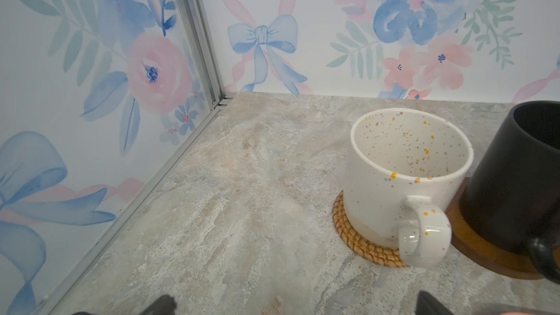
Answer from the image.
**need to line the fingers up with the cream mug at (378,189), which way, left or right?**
right

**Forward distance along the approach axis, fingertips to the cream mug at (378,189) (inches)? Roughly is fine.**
3

